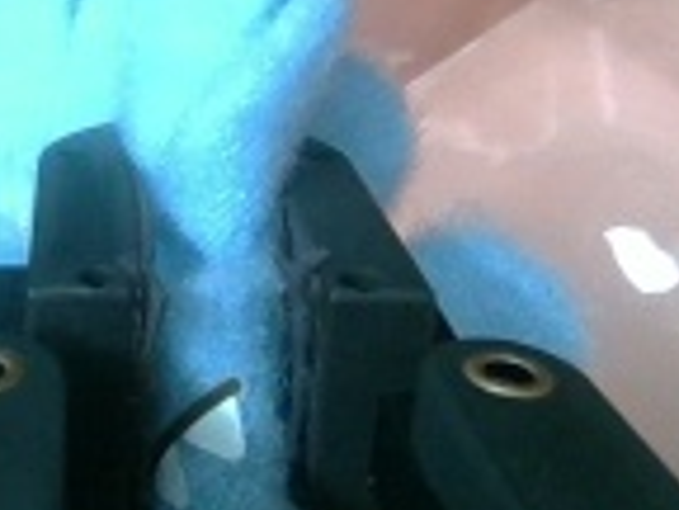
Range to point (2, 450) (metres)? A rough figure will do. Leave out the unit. 0.06
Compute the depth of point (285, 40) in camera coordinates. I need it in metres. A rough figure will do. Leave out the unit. 0.08
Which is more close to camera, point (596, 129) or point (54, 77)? point (54, 77)
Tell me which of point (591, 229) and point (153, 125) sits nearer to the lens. point (153, 125)
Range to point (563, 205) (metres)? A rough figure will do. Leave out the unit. 0.26
